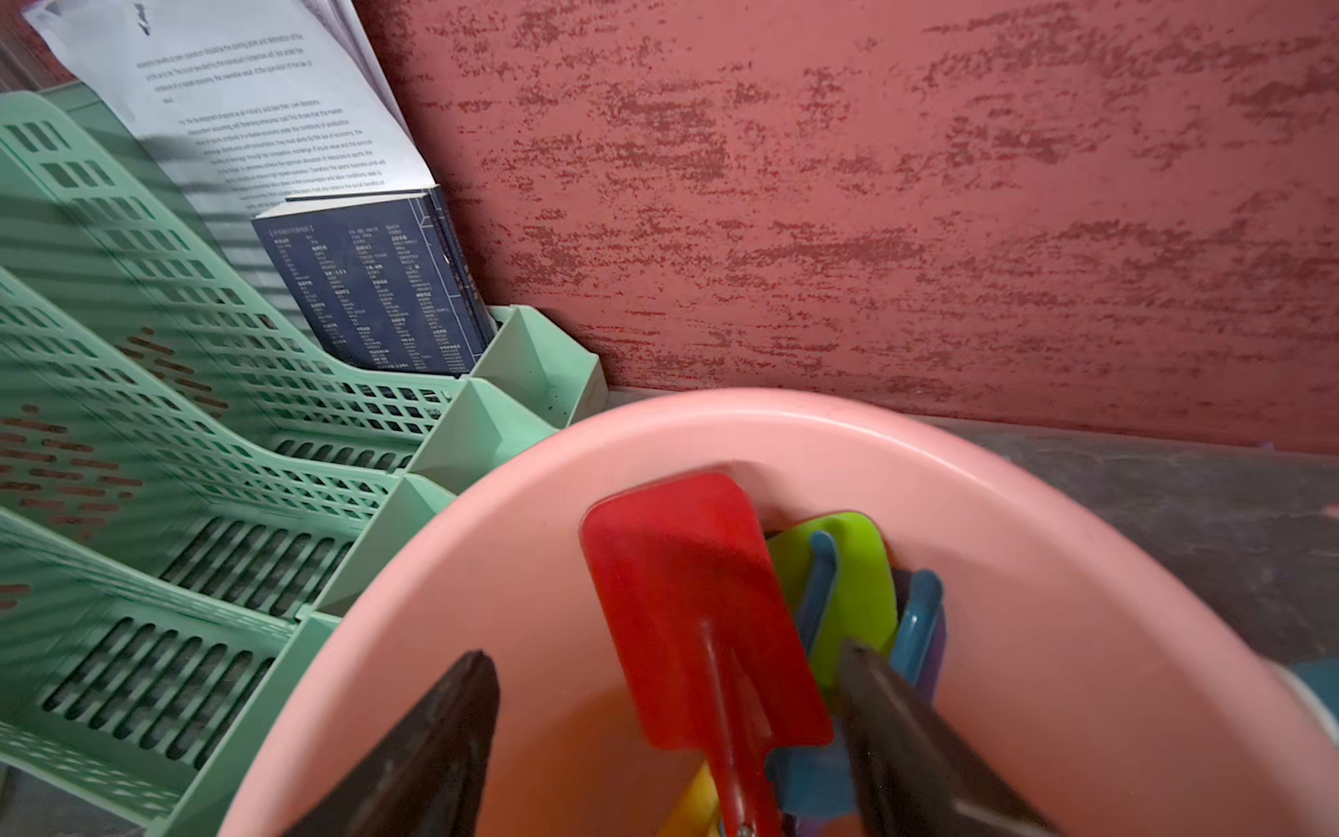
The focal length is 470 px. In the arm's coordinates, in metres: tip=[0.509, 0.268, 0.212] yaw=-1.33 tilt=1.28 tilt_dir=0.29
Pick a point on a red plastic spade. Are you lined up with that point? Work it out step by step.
Red plastic spade: pixel (727, 699)
Spot straight below the gripper: (706, 778)
Error right in the image: about 0.010 m
Error up in the image: about 0.016 m
Image right, in the arm's axes = (cos(yaw), sin(yaw)) = (cos(-1.33), sin(-1.33)) = (0.238, -0.971)
Image up, in the arm's axes = (-sin(yaw), cos(yaw)) = (0.971, 0.238)
Move = error right * image right + error up * image up = 0.010 * (0.238, -0.971) + 0.016 * (0.971, 0.238) = (0.018, -0.006) m
Goal = tip + move = (0.509, 0.268) + (0.018, -0.006) = (0.527, 0.262) m
Distance to move = sqrt(0.018^2 + (-0.006)^2) = 0.019 m
Lined up (within 0.02 m)? 0.019 < 0.02, so yes
